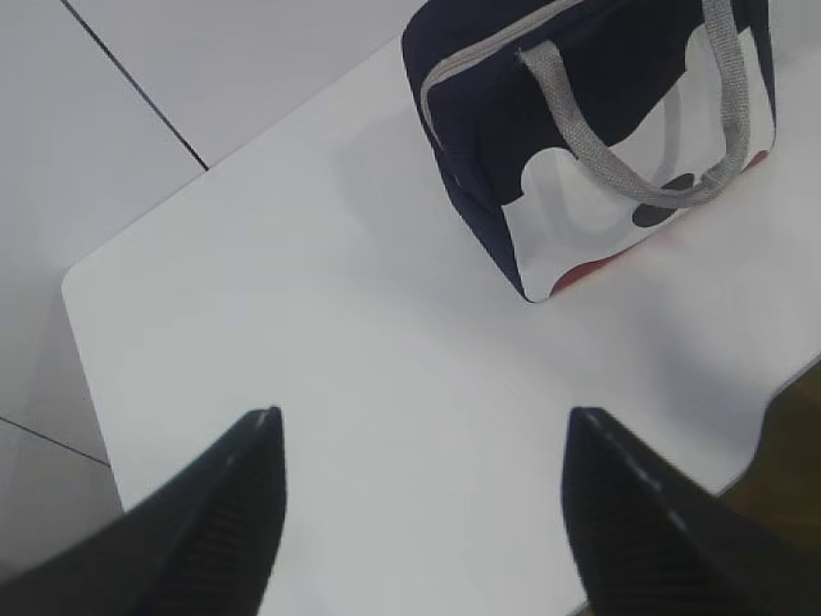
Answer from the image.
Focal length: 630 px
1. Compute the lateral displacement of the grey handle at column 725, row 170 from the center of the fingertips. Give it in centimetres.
21.7 cm to the right.
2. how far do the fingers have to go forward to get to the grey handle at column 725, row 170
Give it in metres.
0.354 m.
